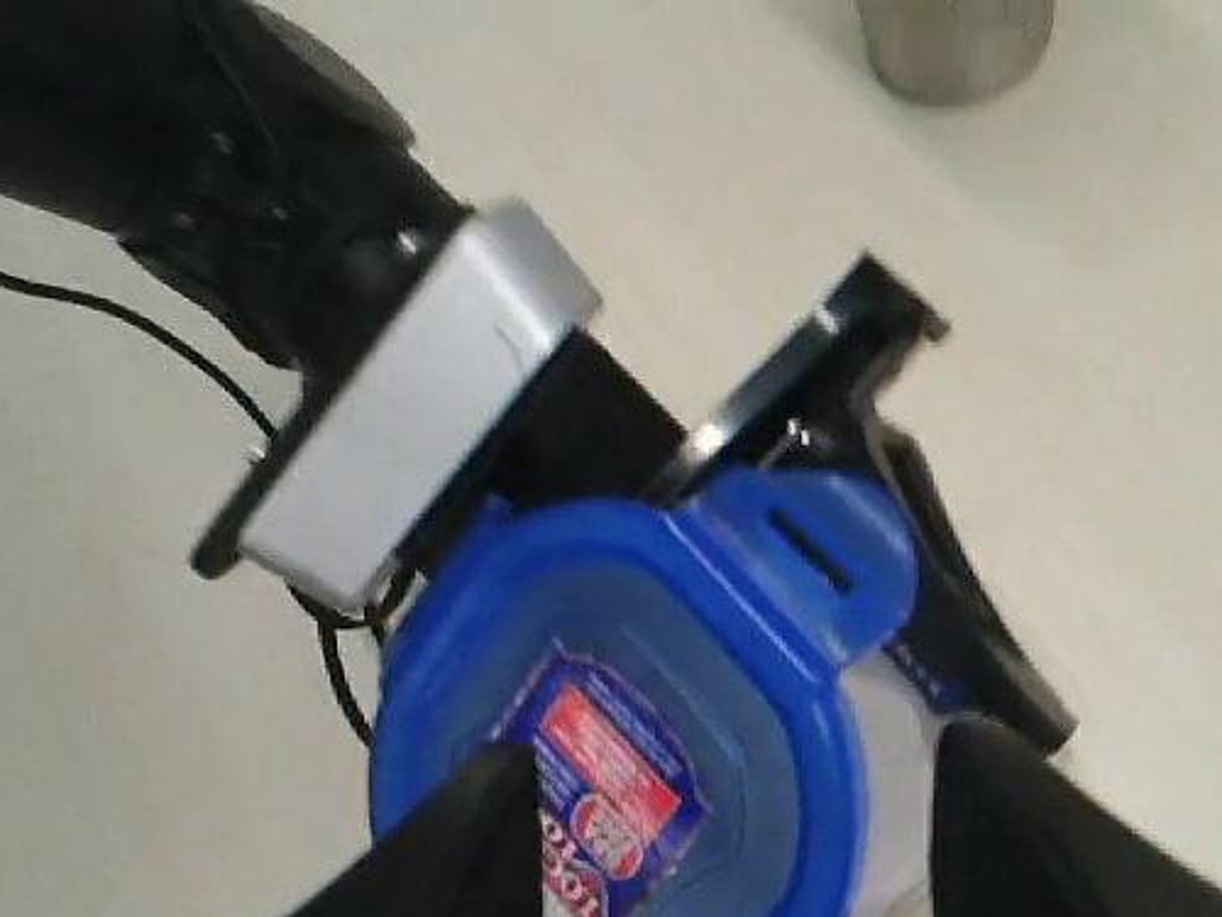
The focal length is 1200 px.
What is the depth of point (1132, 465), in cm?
37.5
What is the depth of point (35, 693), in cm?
42.4
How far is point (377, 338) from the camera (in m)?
0.21
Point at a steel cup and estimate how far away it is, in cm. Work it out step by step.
Position in the image: (959, 37)
Edges: (868, 53), (1042, 53)
Span in pixels = 1042 − 868 = 174 px
Physical span ≈ 6.0 cm
Depth = focal length × physical span ÷ span in pixels = 1200 × 6.0 ÷ 174 = 41.4 cm
